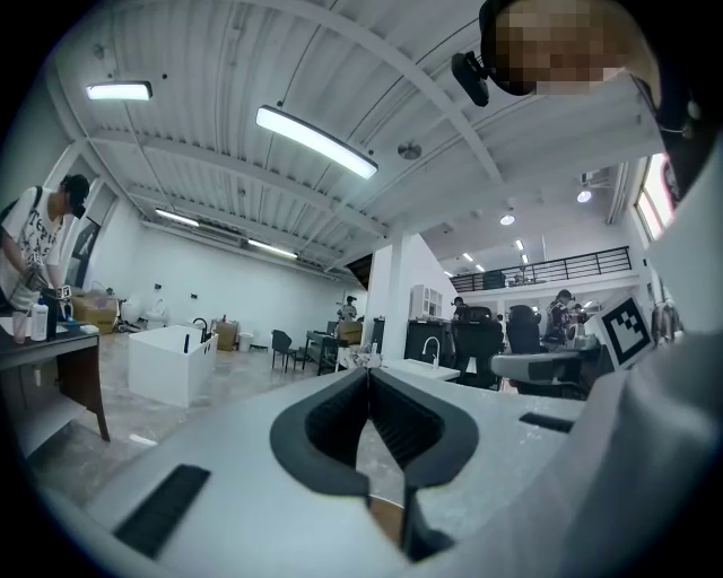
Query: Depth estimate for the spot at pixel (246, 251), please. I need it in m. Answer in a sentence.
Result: The camera is separated from the spot at pixel (246, 251) by 3.808 metres.
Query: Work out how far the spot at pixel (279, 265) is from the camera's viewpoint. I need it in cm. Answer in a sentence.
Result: The spot at pixel (279, 265) sits 445.3 centimetres from the camera.
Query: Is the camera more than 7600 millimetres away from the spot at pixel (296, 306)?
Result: no
